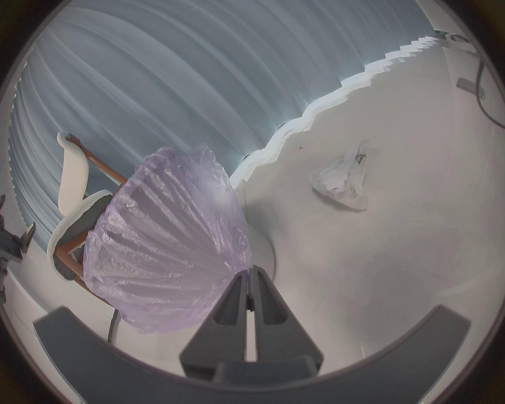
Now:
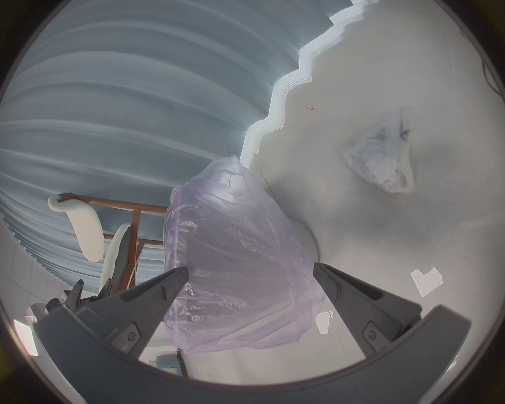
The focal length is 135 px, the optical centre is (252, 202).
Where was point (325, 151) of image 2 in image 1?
[299, 179]
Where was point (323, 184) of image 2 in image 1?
[290, 205]
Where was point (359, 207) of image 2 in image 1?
[316, 224]
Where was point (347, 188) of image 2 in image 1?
[308, 208]
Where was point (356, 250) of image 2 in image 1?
[307, 263]
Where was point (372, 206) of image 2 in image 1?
[328, 223]
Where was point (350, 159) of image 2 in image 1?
[312, 178]
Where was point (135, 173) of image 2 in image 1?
[138, 155]
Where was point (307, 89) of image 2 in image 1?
[301, 134]
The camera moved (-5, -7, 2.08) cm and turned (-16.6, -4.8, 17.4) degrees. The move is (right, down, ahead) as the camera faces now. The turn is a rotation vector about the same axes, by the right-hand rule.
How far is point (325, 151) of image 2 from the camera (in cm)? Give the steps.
Match in image 1: (299, 179)
Lens distortion: too large to triangulate
Depth by eye ≈ 25.6 cm
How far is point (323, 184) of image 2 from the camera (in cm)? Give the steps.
Match in image 1: (290, 205)
Lens distortion: too large to triangulate
Depth by eye ≈ 25.3 cm
